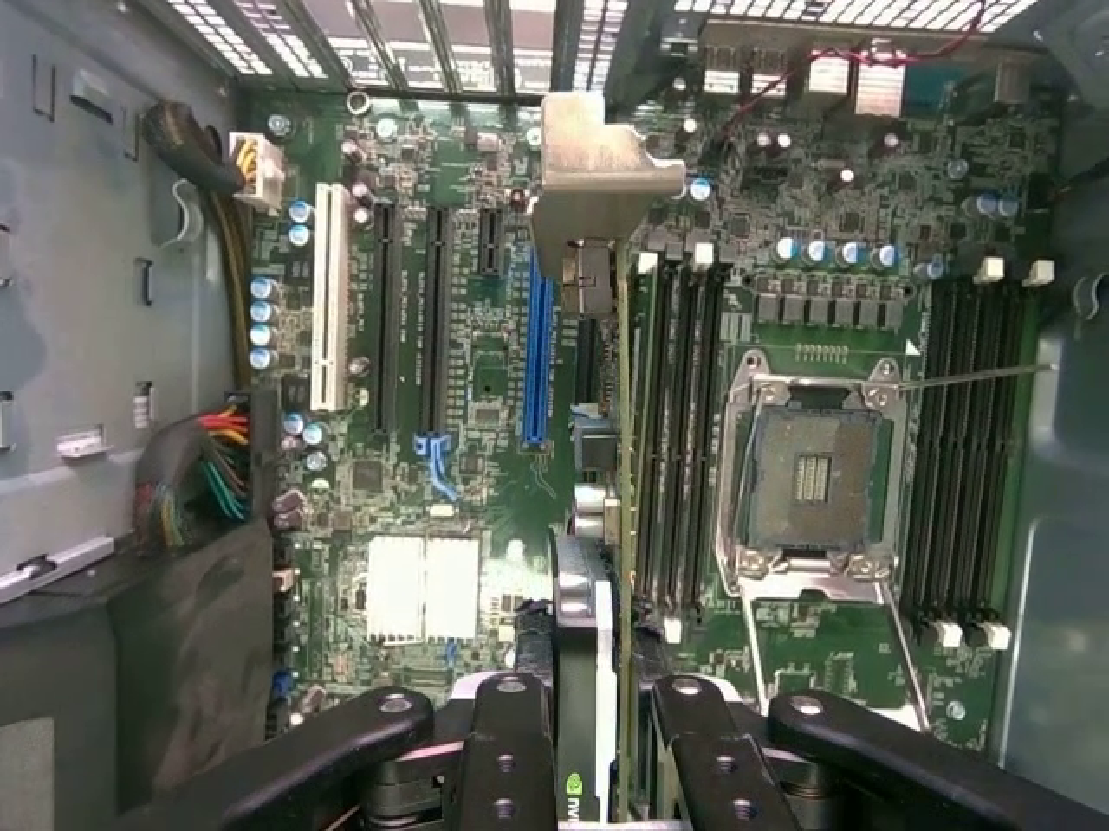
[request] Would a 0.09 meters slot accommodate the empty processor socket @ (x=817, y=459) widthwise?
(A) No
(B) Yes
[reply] B
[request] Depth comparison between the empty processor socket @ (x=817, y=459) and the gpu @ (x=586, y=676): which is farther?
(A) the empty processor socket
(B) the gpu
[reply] A
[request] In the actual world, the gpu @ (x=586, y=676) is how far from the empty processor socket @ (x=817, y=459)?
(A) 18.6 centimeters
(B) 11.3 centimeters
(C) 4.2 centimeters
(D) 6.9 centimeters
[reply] A
